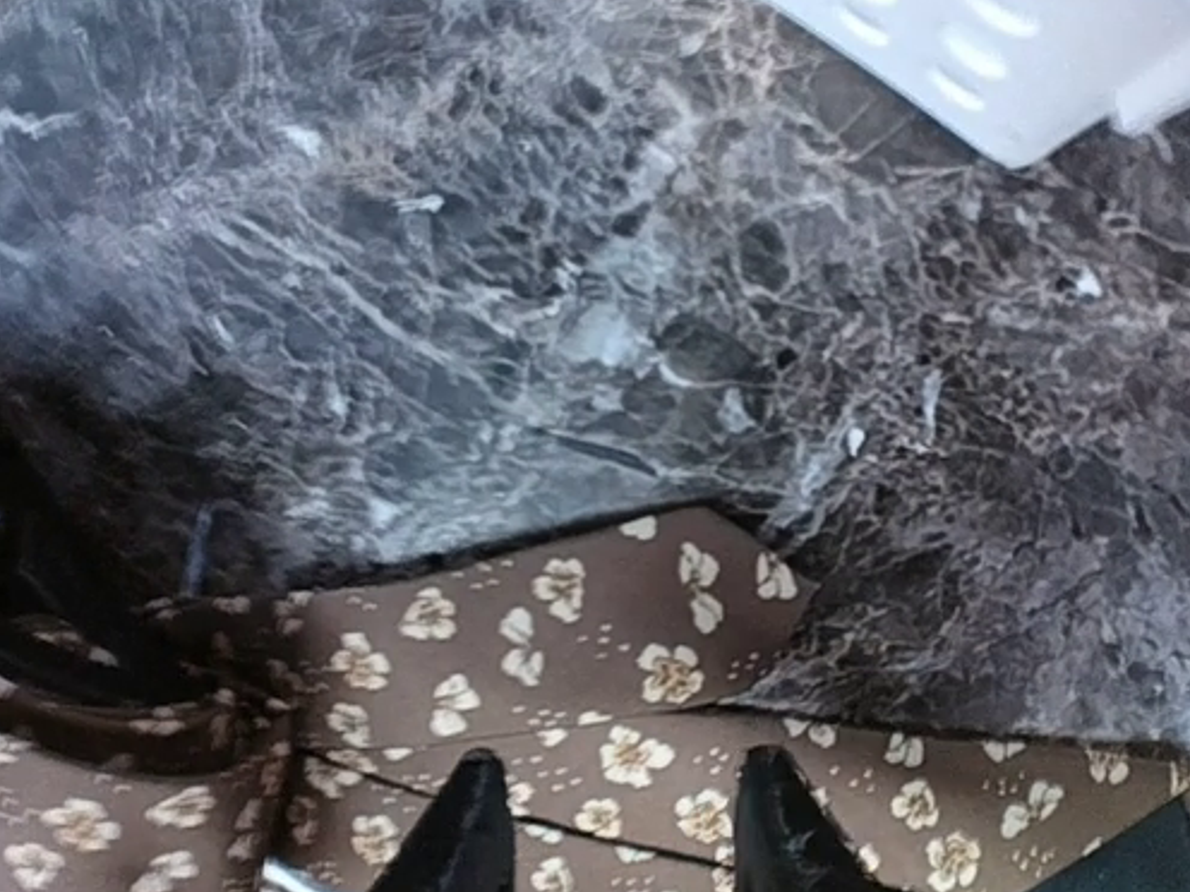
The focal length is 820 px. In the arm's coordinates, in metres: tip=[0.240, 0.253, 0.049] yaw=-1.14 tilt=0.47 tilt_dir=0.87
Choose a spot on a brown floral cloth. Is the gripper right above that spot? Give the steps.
Brown floral cloth: at (586, 655)
Where the gripper would land: (671, 675)
Error right in the picture ≈ -0.014 m
Error up in the picture ≈ 0.002 m
Picture right, in the arm's axes = (cos(yaw), sin(yaw)) = (cos(-1.14), sin(-1.14)) = (0.418, -0.909)
Picture up, in the arm's axes = (-sin(yaw), cos(yaw)) = (0.909, 0.418)
Move = error right · picture right + error up · picture up = -0.014 · (0.418, -0.909) + 0.002 · (0.909, 0.418) = (-0.004, 0.014) m
Target = tip + move = (0.240, 0.253) + (-0.004, 0.014) = (0.236, 0.267) m
Length of the move = √((-0.004)² + 0.014²) = 0.015 m
Lined up (within 0.02 m)? 0.015 < 0.02, so yes
